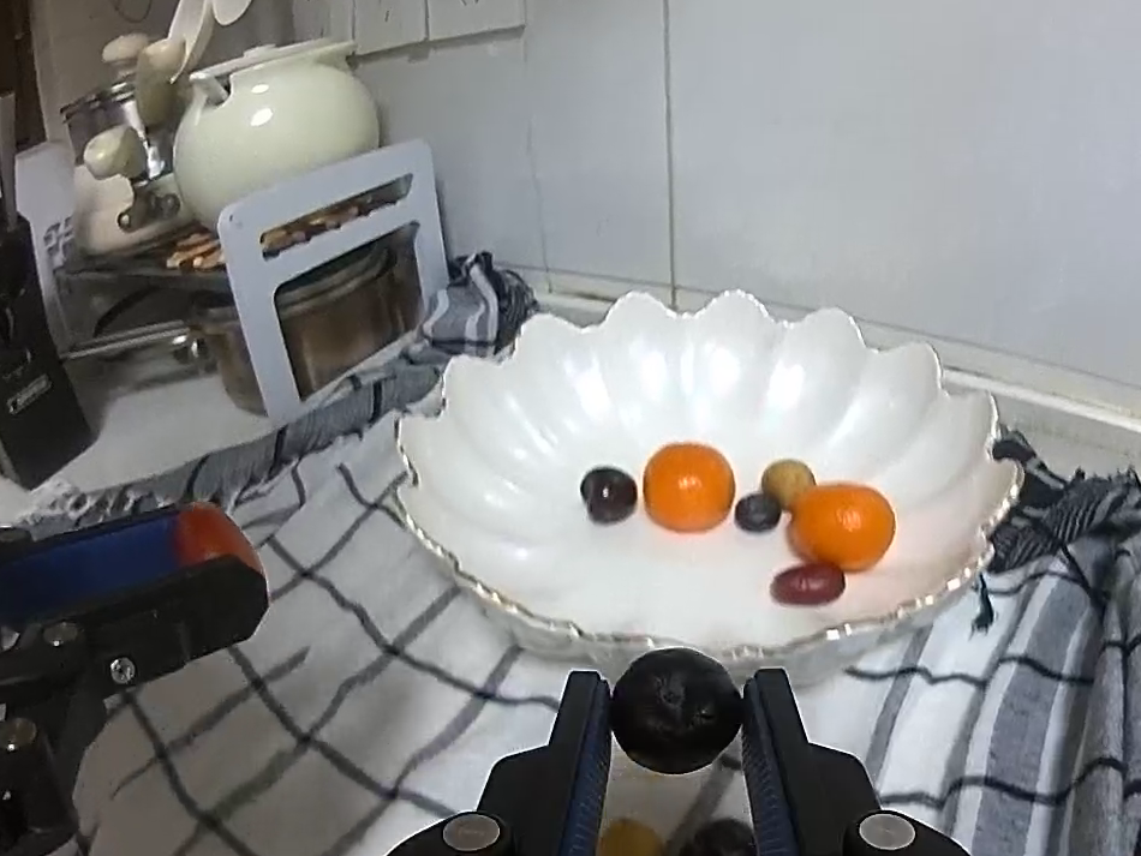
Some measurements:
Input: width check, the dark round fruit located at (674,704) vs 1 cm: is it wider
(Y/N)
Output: Y
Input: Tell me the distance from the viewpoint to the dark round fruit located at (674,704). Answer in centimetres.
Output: 11.8 cm or so.
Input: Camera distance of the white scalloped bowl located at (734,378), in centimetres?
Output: About 44.0 cm from the camera.
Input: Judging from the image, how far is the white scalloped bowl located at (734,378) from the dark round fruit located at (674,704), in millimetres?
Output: Looks like 340 mm.
